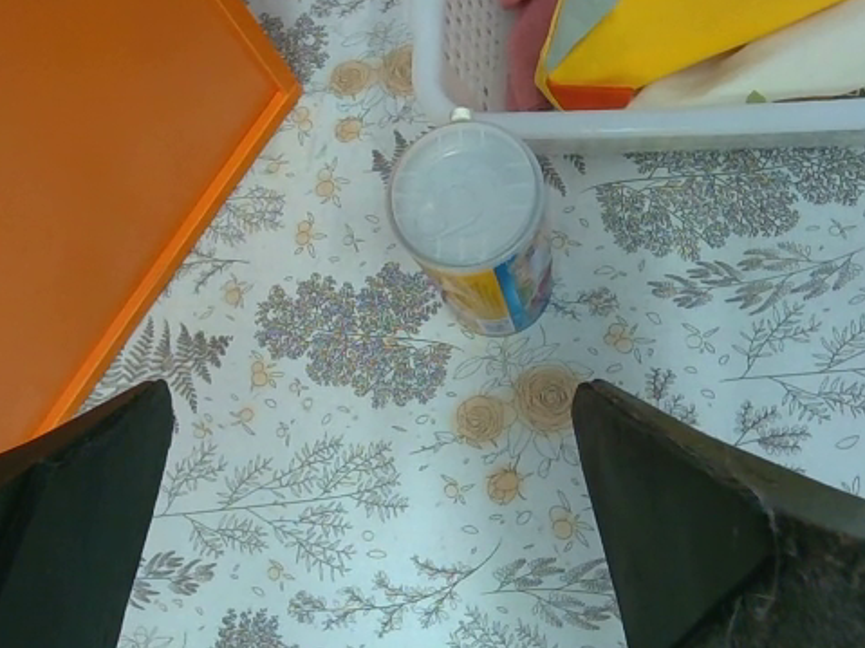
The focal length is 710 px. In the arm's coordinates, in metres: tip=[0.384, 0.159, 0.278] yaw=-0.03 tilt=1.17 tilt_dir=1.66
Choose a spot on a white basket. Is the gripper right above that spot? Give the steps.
White basket: pixel (461, 18)
Where the gripper would land: (506, 465)
Offset right in the image: about -0.005 m
Offset up in the image: about 0.234 m
Image right, in the arm's axes = (cos(yaw), sin(yaw)) = (cos(-0.03), sin(-0.03)) = (1.000, -0.030)
Image up, in the arm's axes = (-sin(yaw), cos(yaw)) = (0.030, 1.000)
Move = offset right * image right + offset up * image up = -0.005 * (1.000, -0.030) + 0.234 * (0.030, 1.000) = (0.002, 0.234) m
Target = tip + move = (0.384, 0.159) + (0.002, 0.234) = (0.386, 0.393) m
Length of the move = sqrt(0.002^2 + 0.234^2) = 0.234 m
Lined up (within 0.02 m)? 0.234 >= 0.02, so no
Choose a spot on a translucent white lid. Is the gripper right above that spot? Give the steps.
Translucent white lid: pixel (468, 197)
Where the gripper would land: (506, 465)
Offset right in the image: about 0.004 m
Offset up in the image: about 0.100 m
Image right, in the arm's axes = (cos(yaw), sin(yaw)) = (cos(-0.03), sin(-0.03)) = (1.000, -0.030)
Image up, in the arm's axes = (-sin(yaw), cos(yaw)) = (0.030, 1.000)
Move = offset right * image right + offset up * image up = 0.004 * (1.000, -0.030) + 0.100 * (0.030, 1.000) = (0.007, 0.100) m
Target = tip + move = (0.384, 0.159) + (0.007, 0.100) = (0.391, 0.259) m
Length of the move = sqrt(0.007^2 + 0.100^2) = 0.100 m
Lined up (within 0.02 m)? 0.100 >= 0.02, so no
